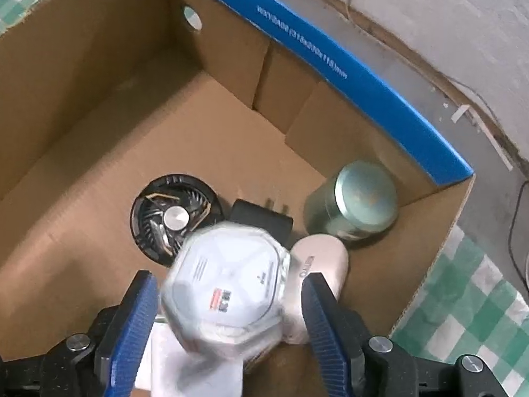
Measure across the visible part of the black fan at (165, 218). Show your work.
Real span ≈ 5.7 cm
Edges: (137, 244), (205, 183)
Apparent span = √((205 − 137)² + (244 − 183)²) = 91 px
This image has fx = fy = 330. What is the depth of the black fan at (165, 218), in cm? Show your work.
Depth = focal length × real span ÷ apparent span = 330 × 5.7 ÷ 91 = 20.7 cm
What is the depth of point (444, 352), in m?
0.217
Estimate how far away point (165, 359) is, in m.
0.153
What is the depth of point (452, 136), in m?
0.695
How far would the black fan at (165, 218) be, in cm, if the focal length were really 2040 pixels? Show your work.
Depth = focal length × real span ÷ apparent span = 2040 × 5.7 ÷ 91 = 127.8 cm
